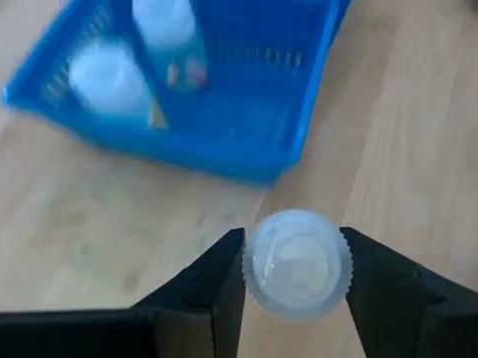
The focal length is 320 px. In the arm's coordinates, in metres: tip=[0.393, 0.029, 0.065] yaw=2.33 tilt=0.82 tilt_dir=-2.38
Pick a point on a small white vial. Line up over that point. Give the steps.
Small white vial: pixel (297, 266)
Where the gripper would land: (292, 238)
Gap right in the picture ≈ -0.001 m
Gap up in the picture ≈ -0.014 m
Picture right, in the arm's axes = (cos(yaw), sin(yaw)) = (cos(2.33), sin(2.33)) = (-0.688, 0.725)
Picture up, in the arm's axes = (-sin(yaw), cos(yaw)) = (-0.725, -0.688)
Move = gap right * picture right + gap up * picture up = -0.001 * (-0.688, 0.725) + (-0.014) * (-0.725, -0.688) = (0.011, 0.009) m
Goal = tip + move = (0.393, 0.029) + (0.011, 0.009) = (0.404, 0.038) m
Length of the move = sqrt(0.011^2 + 0.009^2) = 0.014 m
Lined up before moving (within 0.02 m)? 0.014 < 0.02, so yes
